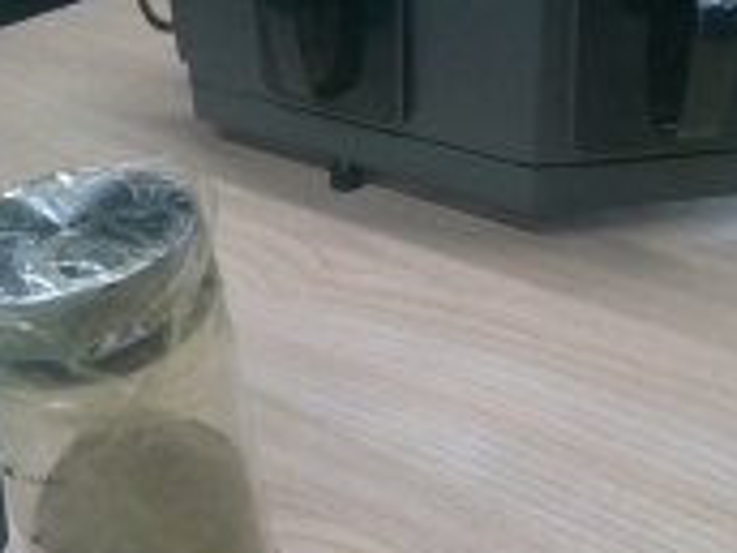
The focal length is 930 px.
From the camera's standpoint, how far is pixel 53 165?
1.794 feet

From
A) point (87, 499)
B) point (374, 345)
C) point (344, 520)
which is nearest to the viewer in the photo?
point (87, 499)

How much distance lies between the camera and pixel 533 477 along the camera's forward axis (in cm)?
29.7

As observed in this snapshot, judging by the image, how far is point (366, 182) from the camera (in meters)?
0.493

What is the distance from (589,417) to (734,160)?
0.161m

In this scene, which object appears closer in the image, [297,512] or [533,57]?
[297,512]

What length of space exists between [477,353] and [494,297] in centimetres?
4.0

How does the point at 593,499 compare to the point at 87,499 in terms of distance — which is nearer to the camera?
the point at 87,499

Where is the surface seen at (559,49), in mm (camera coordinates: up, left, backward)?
(92, -77, -382)

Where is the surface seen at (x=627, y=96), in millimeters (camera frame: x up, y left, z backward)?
(75, -108, -394)

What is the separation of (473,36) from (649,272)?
0.125 meters

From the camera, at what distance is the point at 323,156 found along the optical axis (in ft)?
1.692

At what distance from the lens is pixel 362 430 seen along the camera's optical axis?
0.324 meters

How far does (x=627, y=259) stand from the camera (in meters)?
0.408

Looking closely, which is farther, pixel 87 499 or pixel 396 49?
pixel 396 49

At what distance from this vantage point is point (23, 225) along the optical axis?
0.718 feet

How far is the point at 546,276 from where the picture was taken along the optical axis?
0.402 meters

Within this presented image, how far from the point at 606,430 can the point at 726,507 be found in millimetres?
47

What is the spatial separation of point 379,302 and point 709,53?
0.161m

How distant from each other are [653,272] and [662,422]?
101 millimetres

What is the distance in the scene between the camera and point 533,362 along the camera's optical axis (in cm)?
35.1

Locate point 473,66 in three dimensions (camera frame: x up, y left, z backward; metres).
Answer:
(0.091, -0.045, -0.407)

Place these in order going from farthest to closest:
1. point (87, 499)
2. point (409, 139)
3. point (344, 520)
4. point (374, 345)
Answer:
point (409, 139), point (374, 345), point (344, 520), point (87, 499)
